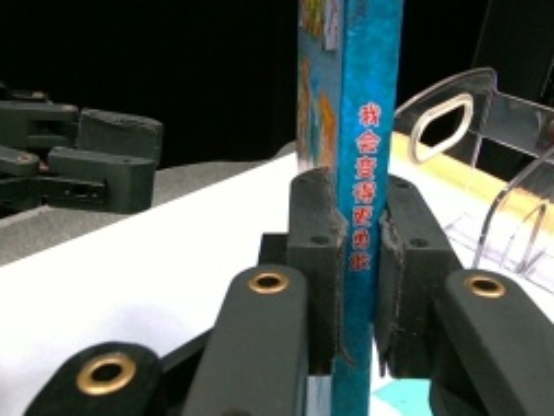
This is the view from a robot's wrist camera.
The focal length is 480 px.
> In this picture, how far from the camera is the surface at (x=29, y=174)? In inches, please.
6.6 in
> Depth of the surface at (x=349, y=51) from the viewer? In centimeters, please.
7.4 cm
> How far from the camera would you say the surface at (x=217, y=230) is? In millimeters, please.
427 mm
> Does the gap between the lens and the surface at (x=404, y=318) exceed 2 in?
Yes
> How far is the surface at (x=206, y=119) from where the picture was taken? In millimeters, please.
1335 mm
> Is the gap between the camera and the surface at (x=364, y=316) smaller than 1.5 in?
No
